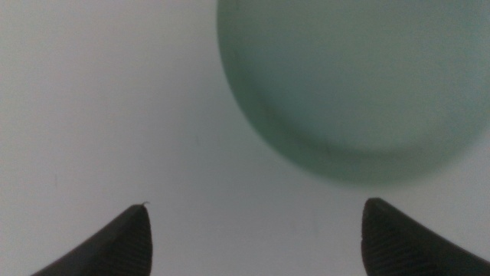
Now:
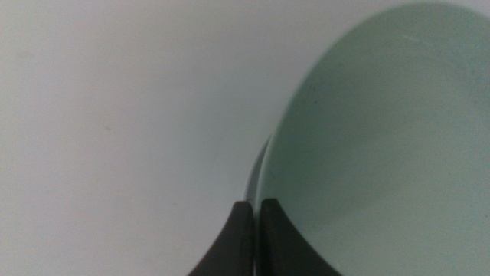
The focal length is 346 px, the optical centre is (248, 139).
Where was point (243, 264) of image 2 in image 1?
on the gripper
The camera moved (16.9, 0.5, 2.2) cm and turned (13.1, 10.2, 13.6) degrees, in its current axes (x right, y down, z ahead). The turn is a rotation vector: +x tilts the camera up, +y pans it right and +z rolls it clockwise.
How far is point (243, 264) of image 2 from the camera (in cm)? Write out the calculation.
In image 1: it moves with the camera, so can't triangulate
Depth by eye ≈ 7.8 cm
